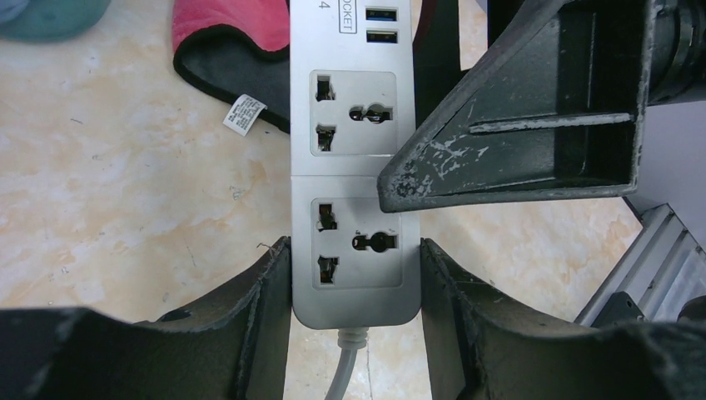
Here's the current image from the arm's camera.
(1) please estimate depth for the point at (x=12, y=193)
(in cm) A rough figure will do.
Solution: 22 cm
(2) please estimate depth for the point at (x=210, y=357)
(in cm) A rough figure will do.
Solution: 6 cm
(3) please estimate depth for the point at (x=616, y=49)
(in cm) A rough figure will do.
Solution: 11 cm
